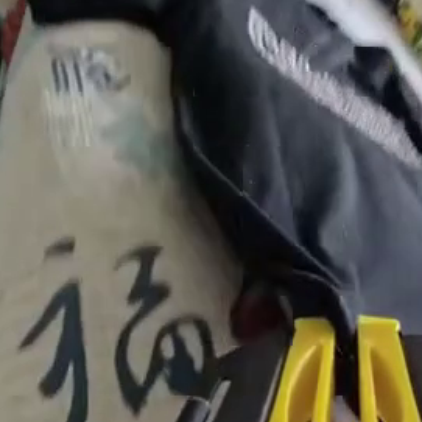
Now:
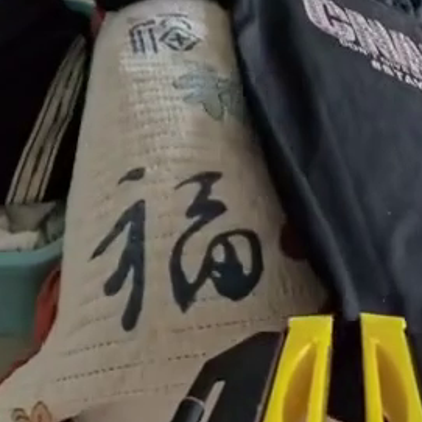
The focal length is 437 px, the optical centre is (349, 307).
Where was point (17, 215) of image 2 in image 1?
out of view
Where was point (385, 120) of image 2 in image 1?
[317, 176]
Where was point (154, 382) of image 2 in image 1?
out of view
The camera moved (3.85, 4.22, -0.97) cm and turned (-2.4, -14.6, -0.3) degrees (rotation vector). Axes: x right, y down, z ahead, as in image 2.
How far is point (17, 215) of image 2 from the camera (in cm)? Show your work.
Same point in image 1: out of view, so can't triangulate
Depth by eye: about 46.1 cm
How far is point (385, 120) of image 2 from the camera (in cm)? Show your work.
Same point in image 1: (317, 176)
Lens distortion: too large to triangulate
Depth by eye: about 41.8 cm
